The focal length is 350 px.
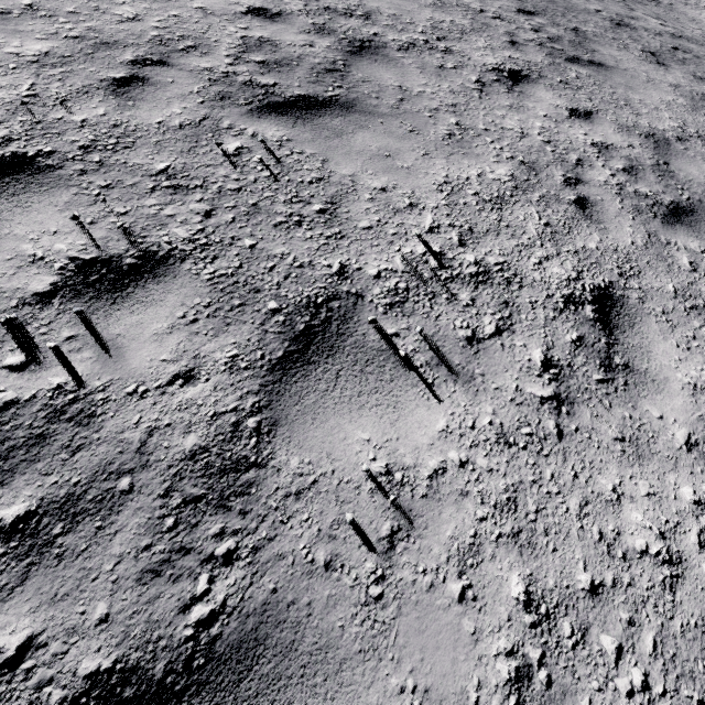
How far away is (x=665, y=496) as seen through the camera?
6.27 feet

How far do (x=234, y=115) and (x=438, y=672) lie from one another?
3.79 m

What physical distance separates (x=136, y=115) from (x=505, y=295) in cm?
305

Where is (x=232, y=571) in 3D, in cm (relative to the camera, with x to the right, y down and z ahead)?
(-47, 85, 137)

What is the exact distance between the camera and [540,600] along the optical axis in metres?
1.53

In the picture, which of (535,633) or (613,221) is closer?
(535,633)

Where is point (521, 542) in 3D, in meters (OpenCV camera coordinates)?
(0.79, 0.88, 1.64)

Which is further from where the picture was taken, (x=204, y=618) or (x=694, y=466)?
(x=694, y=466)

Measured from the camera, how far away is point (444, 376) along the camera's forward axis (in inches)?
80.3

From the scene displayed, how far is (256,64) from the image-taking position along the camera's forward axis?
3.42 metres

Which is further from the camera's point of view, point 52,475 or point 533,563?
point 533,563

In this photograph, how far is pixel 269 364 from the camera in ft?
6.12

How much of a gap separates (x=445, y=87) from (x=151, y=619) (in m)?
5.26

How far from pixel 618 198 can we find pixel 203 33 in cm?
451

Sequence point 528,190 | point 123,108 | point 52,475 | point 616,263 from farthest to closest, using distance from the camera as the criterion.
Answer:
1. point 528,190
2. point 616,263
3. point 123,108
4. point 52,475

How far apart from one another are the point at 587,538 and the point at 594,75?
7.29 metres

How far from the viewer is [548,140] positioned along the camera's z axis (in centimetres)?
398

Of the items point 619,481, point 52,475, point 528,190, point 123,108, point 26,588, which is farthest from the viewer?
point 528,190

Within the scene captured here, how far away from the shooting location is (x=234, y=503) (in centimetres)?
150

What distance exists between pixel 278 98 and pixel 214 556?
3.60 m

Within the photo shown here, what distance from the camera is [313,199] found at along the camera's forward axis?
2613mm

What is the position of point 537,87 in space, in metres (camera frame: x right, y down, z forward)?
(2.51, -3.60, 4.79)

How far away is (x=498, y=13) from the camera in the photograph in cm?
629
